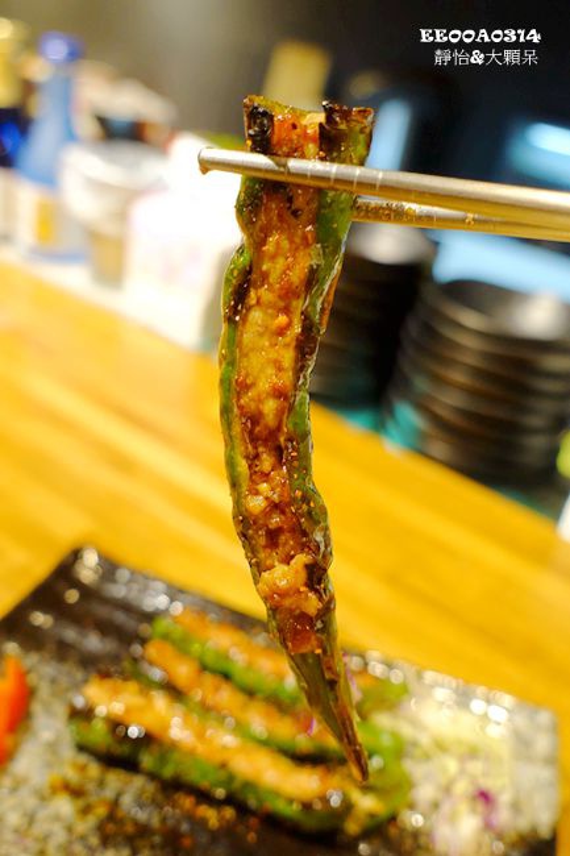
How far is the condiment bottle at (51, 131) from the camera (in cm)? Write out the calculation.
Endpoints: (49, 32), (47, 257)
Actual size ≈ 25.7 cm
Apparent size = √((49 - 47)² + (257 - 32)²) = 225 px
Focal length ≈ 760 px
Distance = focal length × actual size / apparent size = 760 × 25.7 / 225 = 86.8 cm
